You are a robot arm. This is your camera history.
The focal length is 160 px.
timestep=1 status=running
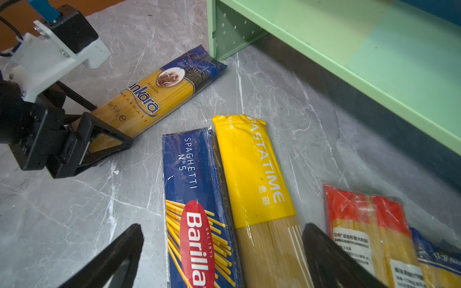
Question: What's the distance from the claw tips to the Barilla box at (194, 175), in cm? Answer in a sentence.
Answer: The distance from the fingertips to the Barilla box at (194, 175) is 11.3 centimeters.

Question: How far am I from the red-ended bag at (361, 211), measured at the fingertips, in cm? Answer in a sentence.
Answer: The red-ended bag at (361, 211) sits 19.8 centimeters from the gripper's fingertips.

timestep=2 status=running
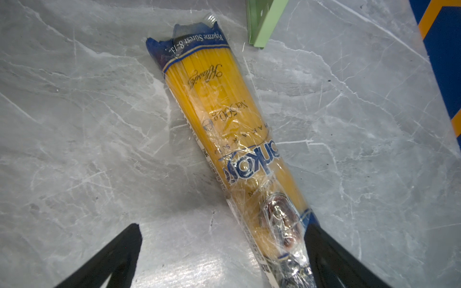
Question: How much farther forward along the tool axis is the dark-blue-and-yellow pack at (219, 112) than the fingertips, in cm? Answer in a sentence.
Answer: Only counting the approach direction, the dark-blue-and-yellow pack at (219, 112) is forward of the fingertip plane by 7.0 centimeters.

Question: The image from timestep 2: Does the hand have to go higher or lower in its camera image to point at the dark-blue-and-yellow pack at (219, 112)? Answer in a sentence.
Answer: In the wrist camera image, pointing straight at the dark-blue-and-yellow pack at (219, 112) requires the gripper to move up.

